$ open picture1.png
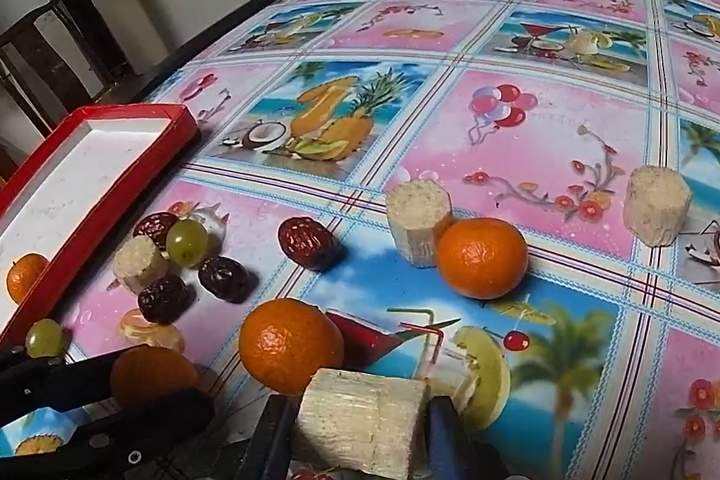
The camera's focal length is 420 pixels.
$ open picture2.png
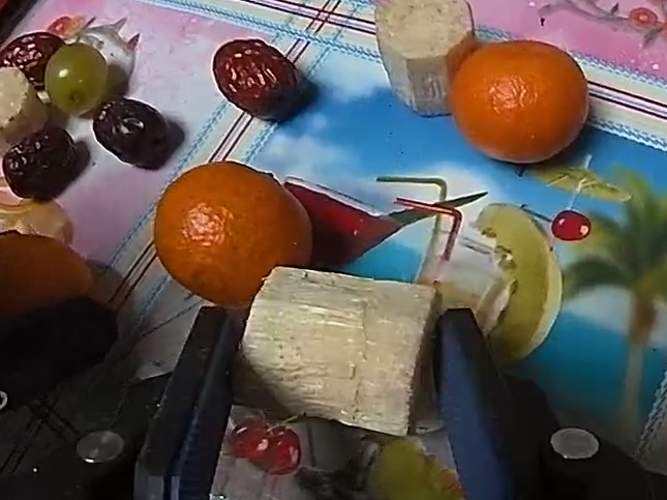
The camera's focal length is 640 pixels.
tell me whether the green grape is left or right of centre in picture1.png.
Left

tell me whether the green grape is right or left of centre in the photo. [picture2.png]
Left

